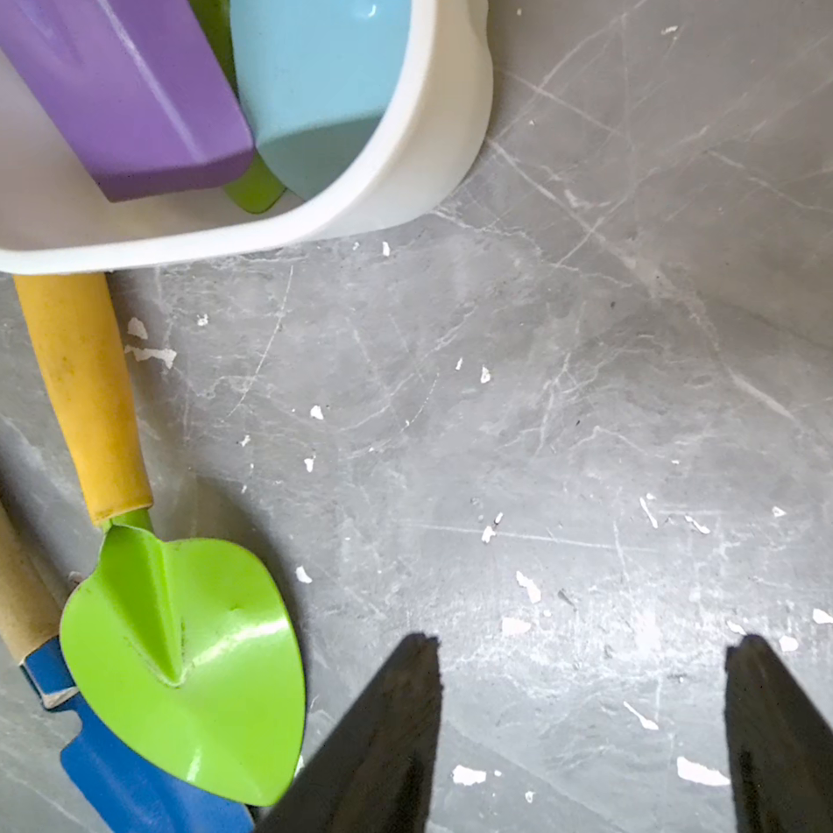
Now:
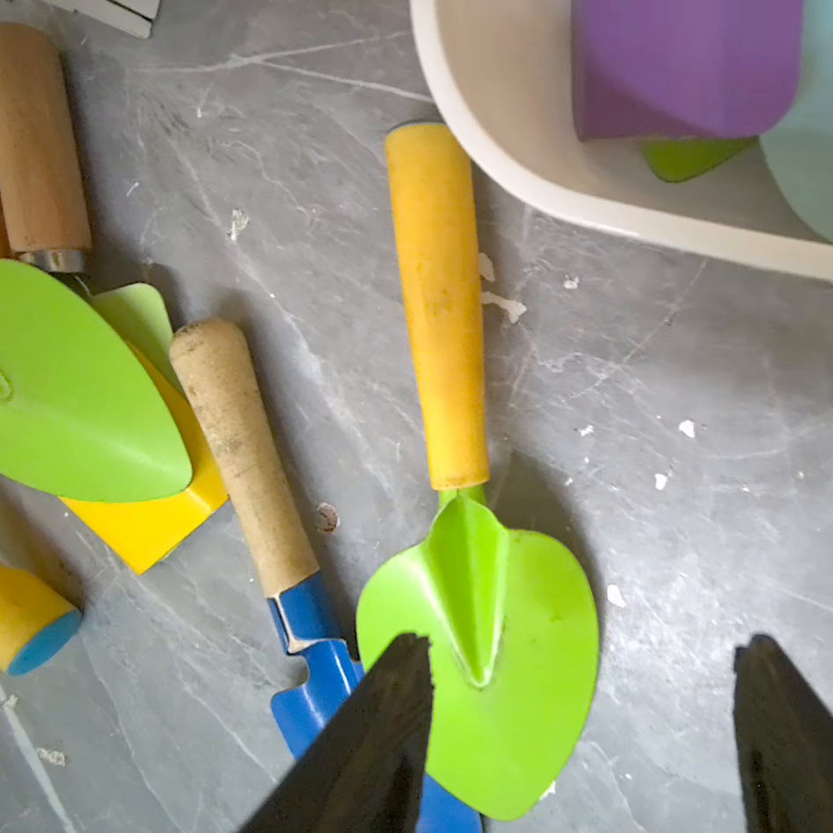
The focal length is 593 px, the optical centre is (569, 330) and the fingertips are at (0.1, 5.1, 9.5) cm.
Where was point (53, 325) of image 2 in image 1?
out of view
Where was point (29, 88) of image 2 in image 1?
out of view
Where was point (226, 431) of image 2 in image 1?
out of view
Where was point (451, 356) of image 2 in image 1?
[82, 410]
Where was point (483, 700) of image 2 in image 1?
[183, 696]
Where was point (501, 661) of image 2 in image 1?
[188, 657]
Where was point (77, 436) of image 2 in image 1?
out of view
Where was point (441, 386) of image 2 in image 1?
[78, 437]
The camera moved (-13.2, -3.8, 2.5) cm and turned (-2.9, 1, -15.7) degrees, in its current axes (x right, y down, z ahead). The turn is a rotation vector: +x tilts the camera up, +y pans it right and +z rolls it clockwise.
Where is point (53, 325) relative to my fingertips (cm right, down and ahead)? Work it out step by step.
Same point in image 1: out of view, so can't triangulate
Depth ≈ 20.2 cm
Right of the camera = (x − centre x) × depth ÷ focal length = (53 − 569) × 20.2 ÷ 593 = -17.6 cm
Down from the camera = (y − centre y) × depth ÷ focal length = (325 − 330) × 20.2 ÷ 593 = -0.2 cm
From the fingertips = (right, down, depth) − fingertips = (-17.6, -0.2, 20.2) − (0.1, 5.1, 9.5) = (-17.7, -5.3, 10.7) cm
If I closed now, would that point be between the fingertips? no
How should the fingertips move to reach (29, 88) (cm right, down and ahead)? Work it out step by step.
Same point in image 1: out of view, so can't triangulate
Depth ≈ 21.2 cm
Right of the camera ≈ -19.5 cm
Down from the camera ≈ -8.1 cm
From the fingertips = (right, down, depth) − fingertips = (-19.5, -8.1, 21.2) − (0.1, 5.1, 9.5) = (-19.6, -13.2, 11.7) cm
If I closed now, would that point be between the fingertips? no
